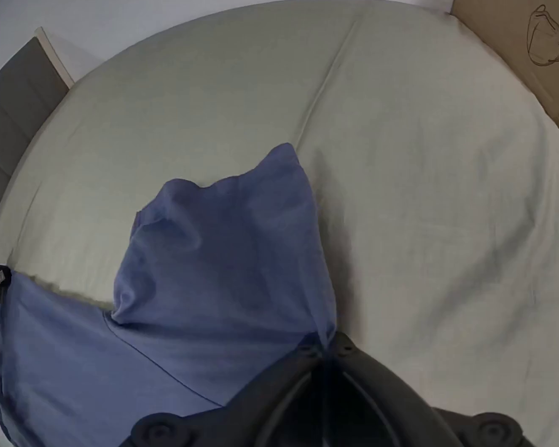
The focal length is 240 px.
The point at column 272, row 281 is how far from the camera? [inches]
About 6 in.
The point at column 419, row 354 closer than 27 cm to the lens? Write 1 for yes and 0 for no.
1
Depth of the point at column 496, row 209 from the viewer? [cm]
About 14 cm.
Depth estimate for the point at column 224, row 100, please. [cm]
About 25 cm.
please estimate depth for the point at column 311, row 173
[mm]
About 182 mm.
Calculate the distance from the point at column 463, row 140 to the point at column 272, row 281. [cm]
About 22 cm.
